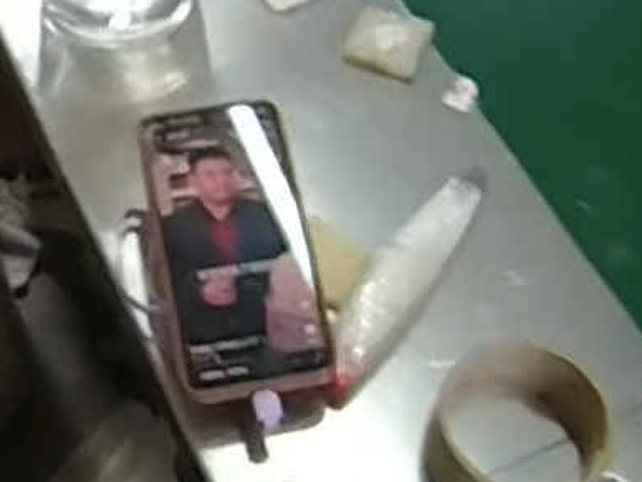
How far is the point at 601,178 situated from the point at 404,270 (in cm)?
32.3

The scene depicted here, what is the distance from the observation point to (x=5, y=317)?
1190mm

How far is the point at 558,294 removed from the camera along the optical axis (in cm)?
60.0

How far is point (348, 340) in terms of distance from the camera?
0.550 metres

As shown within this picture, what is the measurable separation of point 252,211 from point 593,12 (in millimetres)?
456

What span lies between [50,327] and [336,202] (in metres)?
0.779

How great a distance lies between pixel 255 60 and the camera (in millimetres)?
669

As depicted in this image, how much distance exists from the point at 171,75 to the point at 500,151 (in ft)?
0.707

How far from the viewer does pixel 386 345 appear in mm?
565

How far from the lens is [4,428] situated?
1.173 metres

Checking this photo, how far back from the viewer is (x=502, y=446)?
1.787 feet

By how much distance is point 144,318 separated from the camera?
0.565m

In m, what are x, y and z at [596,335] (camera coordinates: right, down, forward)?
(0.144, 0.050, 0.590)

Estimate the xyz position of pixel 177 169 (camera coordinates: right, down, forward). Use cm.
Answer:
(-7.4, -3.6, 56.0)

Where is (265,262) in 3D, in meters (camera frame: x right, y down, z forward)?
(-0.028, 0.011, 0.544)

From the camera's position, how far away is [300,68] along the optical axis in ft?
2.196
